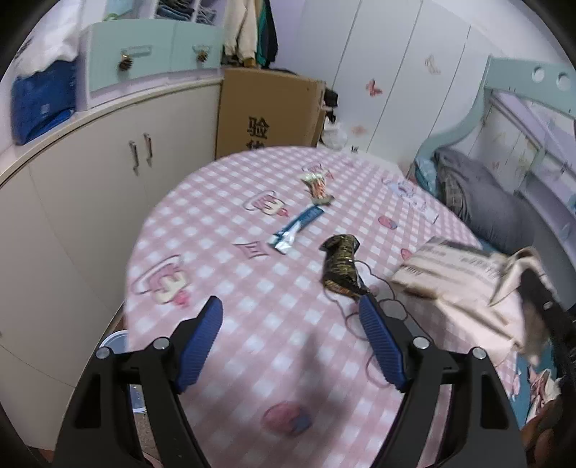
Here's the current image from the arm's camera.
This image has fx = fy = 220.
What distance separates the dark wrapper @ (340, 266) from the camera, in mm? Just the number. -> 199
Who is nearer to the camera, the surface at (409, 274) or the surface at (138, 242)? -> surface at (409, 274)
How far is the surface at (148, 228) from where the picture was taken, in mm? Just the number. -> 203
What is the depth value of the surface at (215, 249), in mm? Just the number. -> 204
